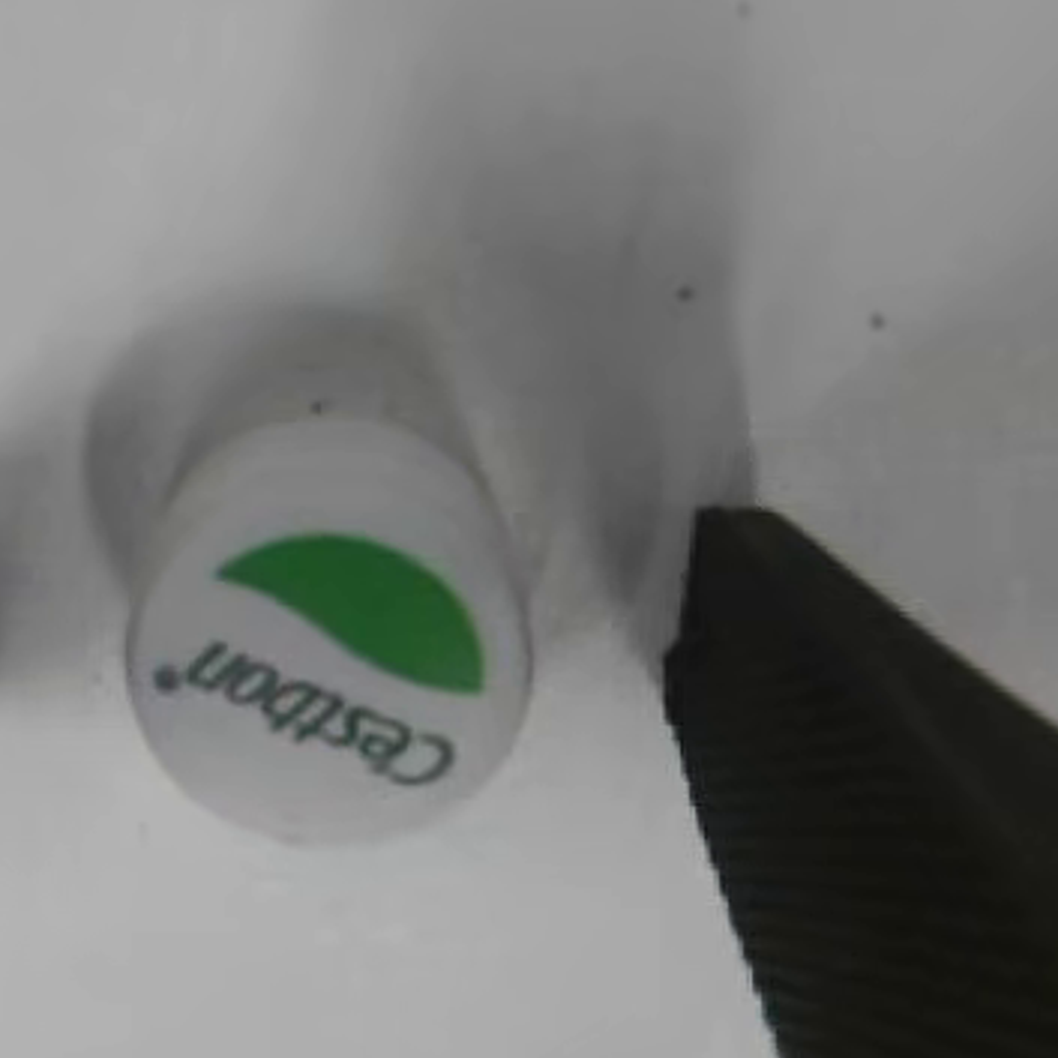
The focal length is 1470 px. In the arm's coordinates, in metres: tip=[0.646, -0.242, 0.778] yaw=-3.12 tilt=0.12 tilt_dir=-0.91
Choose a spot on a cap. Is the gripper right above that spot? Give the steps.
Cap: pixel (319, 627)
Going straight down, the gripper lands at: (317, 634)
Error right in the image ~ 0.001 m
Error up in the image ~ 0.014 m
Image right, in the arm's axes = (cos(yaw), sin(yaw)) = (cos(-3.12), sin(-3.12)) = (-1.000, -0.022)
Image up, in the arm's axes = (-sin(yaw), cos(yaw)) = (0.022, -1.000)
Move = error right * image right + error up * image up = 0.001 * (-1.000, -0.022) + 0.014 * (0.022, -1.000) = (-0.001, -0.014) m
Target = tip + move = (0.646, -0.242) + (-0.001, -0.014) = (0.645, -0.256) m
Distance to move = sqrt((-0.001)**2 + (-0.014)**2) = 0.014 m
Lined up (within 0.02 m)? 0.014 < 0.02, so yes
